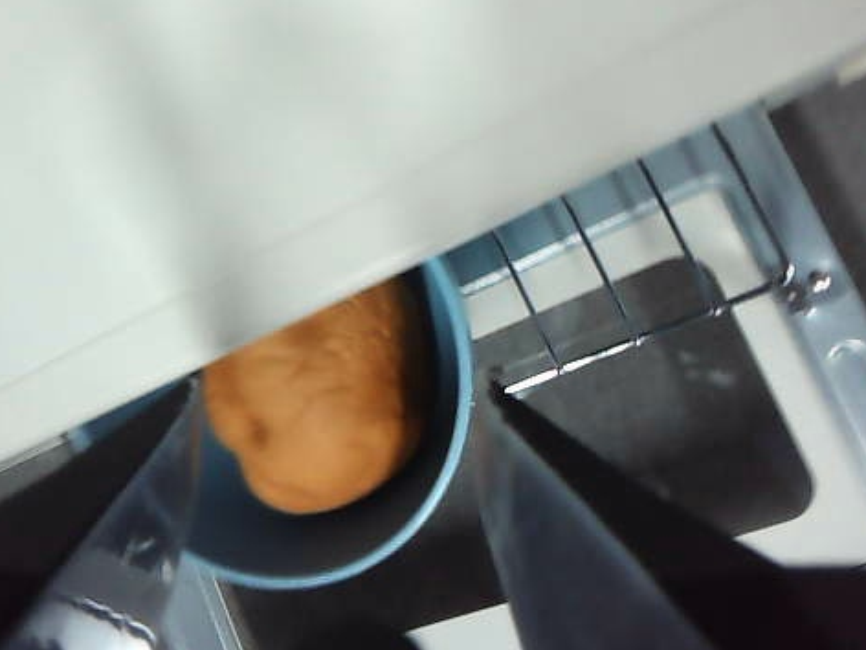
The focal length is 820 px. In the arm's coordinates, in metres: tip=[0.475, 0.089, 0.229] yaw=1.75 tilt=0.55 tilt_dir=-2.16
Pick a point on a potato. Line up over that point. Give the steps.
Potato: at (318, 397)
Spot straight below the gripper: (551, 311)
Gap right in the picture ≈ -0.038 m
Gap up in the picture ≈ -0.015 m
Picture right, in the arm's axes = (cos(yaw), sin(yaw)) = (cos(1.75), sin(1.75)) = (-0.178, 0.984)
Picture up, in the arm's axes = (-sin(yaw), cos(yaw)) = (-0.984, -0.178)
Move = gap right × picture right + gap up × picture up = -0.038 × (-0.178, 0.984) + (-0.015) × (-0.984, -0.178) = (0.022, -0.035) m
Goal = tip + move = (0.475, 0.089) + (0.022, -0.035) = (0.497, 0.054) m
Length of the move = √(0.022² + (-0.035)²) = 0.041 m
Lined up before moving (within 0.02 m)? 0.041 ≥ 0.02, so no
